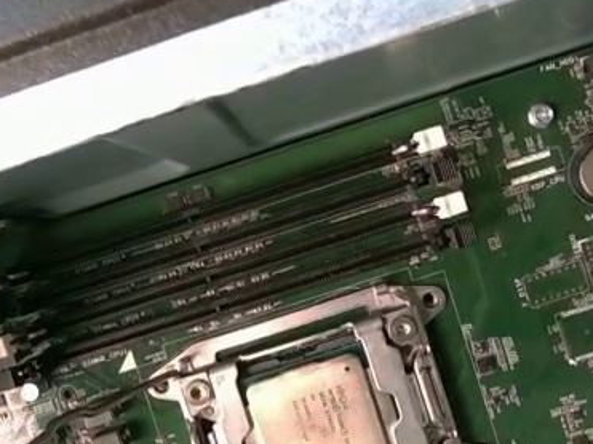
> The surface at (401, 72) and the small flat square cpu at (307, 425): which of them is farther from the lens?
the small flat square cpu at (307, 425)
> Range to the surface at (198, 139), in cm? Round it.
~15 centimeters
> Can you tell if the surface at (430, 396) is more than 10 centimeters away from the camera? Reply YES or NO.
YES
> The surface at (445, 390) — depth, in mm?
~210 millimeters
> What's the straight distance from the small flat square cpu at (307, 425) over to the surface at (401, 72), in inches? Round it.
~5 inches
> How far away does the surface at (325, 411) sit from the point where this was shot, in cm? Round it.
~20 centimeters
